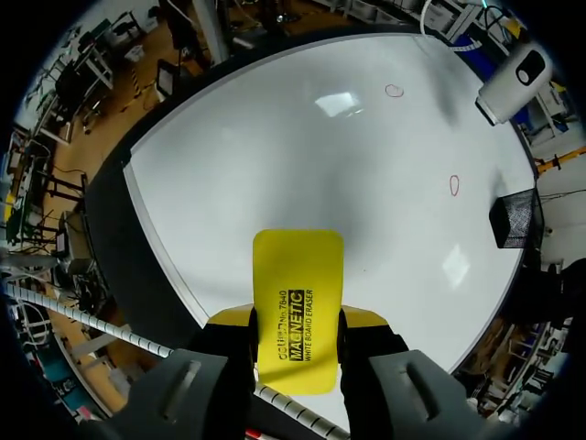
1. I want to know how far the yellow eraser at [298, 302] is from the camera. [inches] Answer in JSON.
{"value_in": 3.5}
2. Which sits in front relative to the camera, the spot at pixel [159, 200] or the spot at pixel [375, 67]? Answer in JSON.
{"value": "spot at pixel [159, 200]"}
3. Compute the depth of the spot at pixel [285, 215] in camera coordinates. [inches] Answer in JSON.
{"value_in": 7.3}
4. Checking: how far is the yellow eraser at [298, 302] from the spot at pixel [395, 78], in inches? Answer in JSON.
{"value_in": 13.3}
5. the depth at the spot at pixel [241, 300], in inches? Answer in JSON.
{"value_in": 7.0}
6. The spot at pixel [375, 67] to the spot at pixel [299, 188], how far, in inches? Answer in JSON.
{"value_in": 9.9}
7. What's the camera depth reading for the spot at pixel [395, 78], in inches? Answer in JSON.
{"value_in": 8.4}
